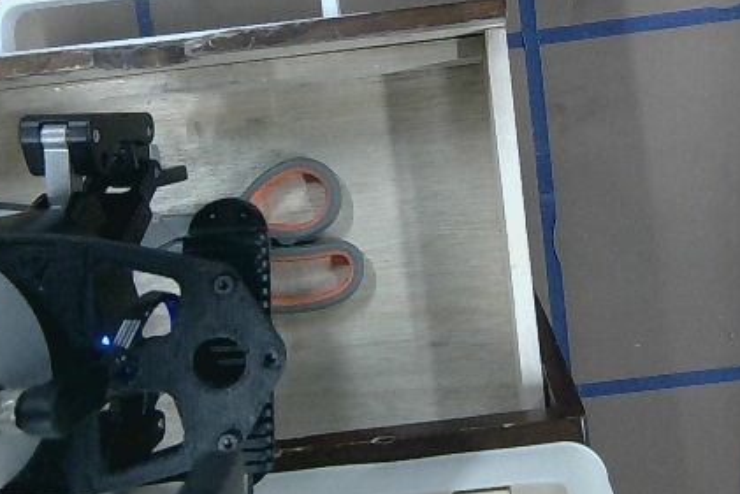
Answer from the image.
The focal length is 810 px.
Self-check: in my camera frame, up or down to aim at the white handle? Answer in a sentence.

In my own camera frame, to point at the white handle I have to go up.

Should you shift left or right to be lined up with the white handle? Answer in a sentence.

With respect to the fingers, the white handle is located on the left.

What forward advance puts the fingertips level with the white handle? Use cm. A rough figure will do. Answer in a sentence.

The forward distance from the fingertips along the gripper's axis to the white handle is 24cm.

